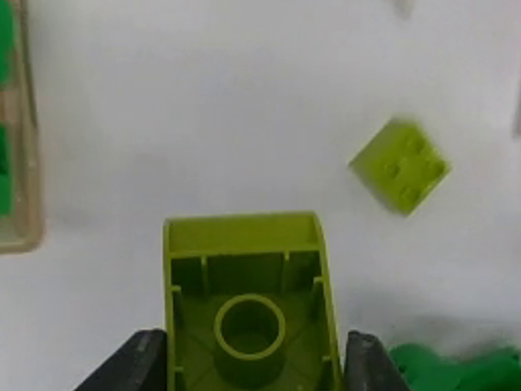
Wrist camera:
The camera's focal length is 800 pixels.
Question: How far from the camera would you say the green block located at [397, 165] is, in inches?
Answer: 14.0

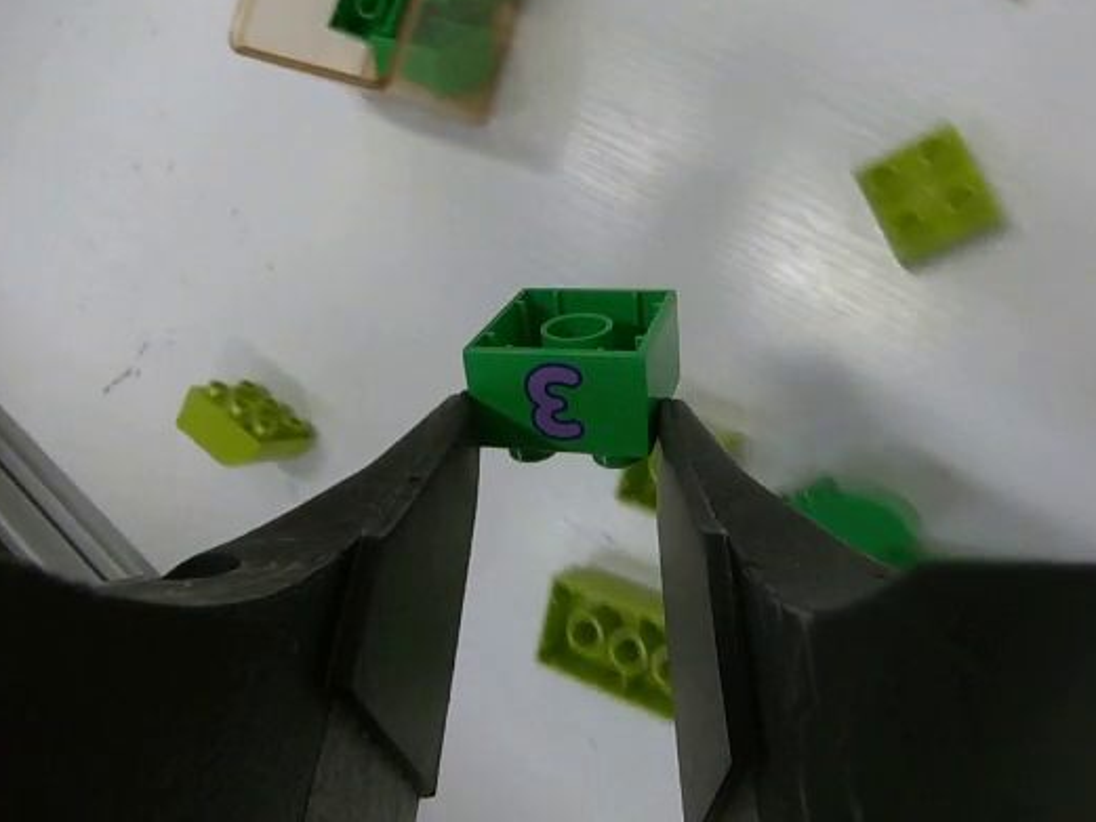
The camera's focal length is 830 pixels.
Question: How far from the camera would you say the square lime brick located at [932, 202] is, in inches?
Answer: 9.5

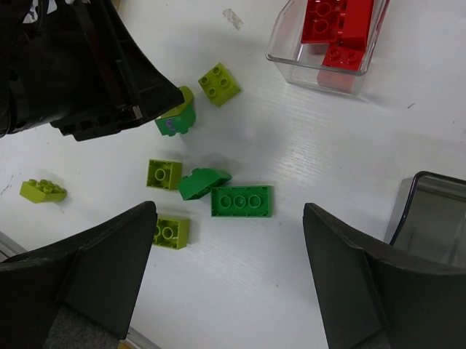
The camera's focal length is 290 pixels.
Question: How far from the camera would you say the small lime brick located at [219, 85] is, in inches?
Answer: 11.7

